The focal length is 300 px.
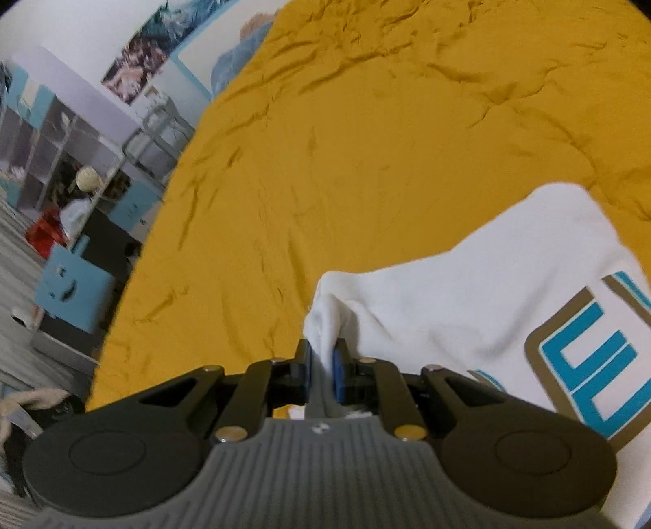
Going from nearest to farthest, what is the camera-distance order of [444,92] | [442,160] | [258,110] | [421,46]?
1. [442,160]
2. [444,92]
3. [421,46]
4. [258,110]

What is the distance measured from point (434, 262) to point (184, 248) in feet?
1.568

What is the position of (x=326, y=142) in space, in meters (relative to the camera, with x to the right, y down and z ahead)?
(0.008, -0.206, 0.436)

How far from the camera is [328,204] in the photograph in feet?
1.131

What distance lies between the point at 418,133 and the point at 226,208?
1.151 feet

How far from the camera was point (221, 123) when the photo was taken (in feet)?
2.472

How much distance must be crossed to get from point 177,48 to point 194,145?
101.3 centimetres

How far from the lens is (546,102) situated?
218mm

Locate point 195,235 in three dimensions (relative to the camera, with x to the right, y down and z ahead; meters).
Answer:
(-0.238, -0.078, 0.542)

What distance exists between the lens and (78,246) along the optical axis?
146.7 cm

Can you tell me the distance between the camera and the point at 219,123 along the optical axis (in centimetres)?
75.9

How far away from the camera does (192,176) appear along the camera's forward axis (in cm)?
67.5

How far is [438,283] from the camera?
0.206 metres

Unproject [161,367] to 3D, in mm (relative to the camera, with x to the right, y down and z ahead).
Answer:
(-226, 129, 374)

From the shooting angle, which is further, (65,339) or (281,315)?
(65,339)

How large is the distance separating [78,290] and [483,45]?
6.141 ft

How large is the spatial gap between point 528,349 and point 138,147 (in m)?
1.688

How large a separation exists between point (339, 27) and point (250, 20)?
651 mm

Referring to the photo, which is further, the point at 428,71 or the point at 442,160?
the point at 428,71

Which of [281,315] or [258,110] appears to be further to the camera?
[258,110]

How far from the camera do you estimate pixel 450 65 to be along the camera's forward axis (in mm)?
352

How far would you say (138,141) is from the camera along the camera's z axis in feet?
4.108

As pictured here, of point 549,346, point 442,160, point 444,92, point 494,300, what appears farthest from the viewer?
point 444,92
